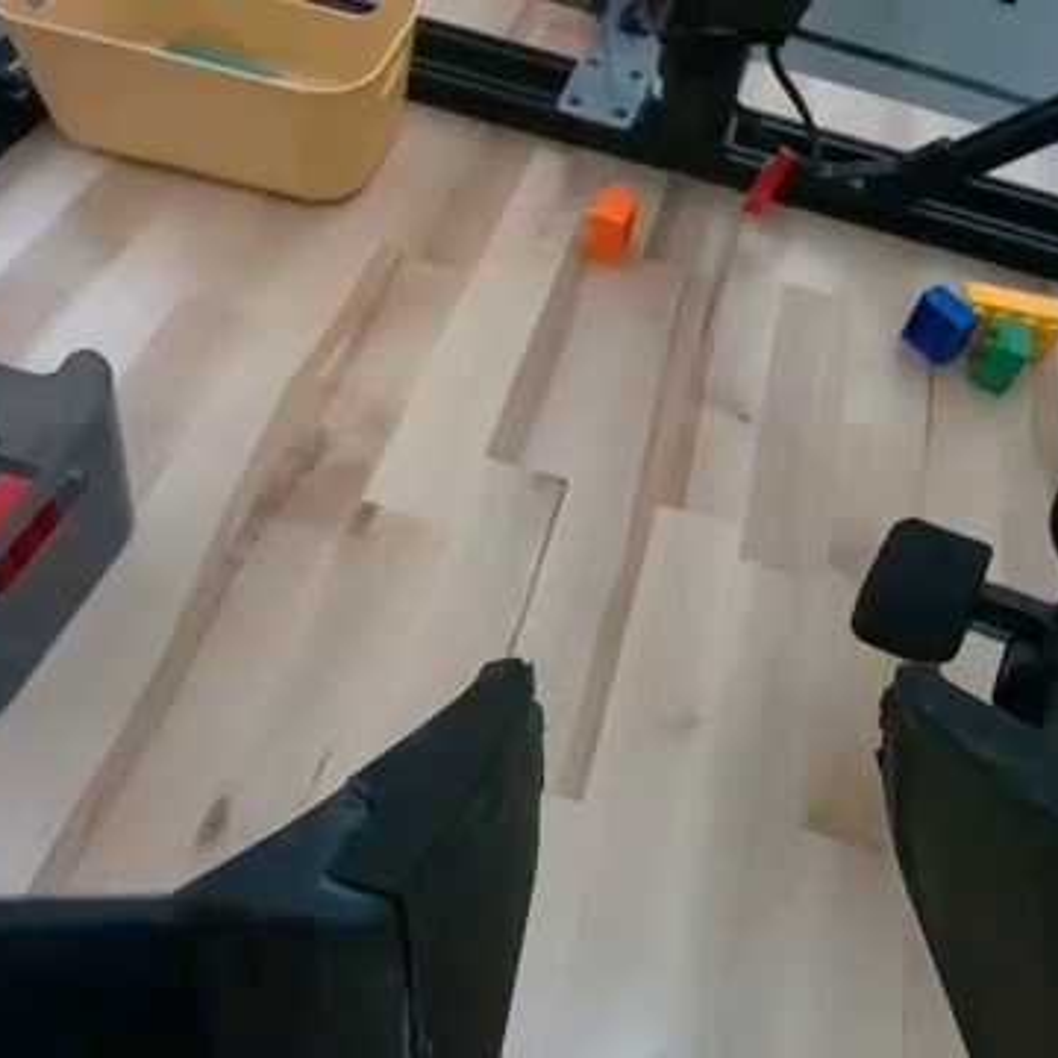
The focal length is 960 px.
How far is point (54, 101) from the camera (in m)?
0.513
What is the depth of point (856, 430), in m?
0.519
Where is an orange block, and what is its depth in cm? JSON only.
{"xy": [615, 204], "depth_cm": 55.6}
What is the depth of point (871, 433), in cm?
52.0
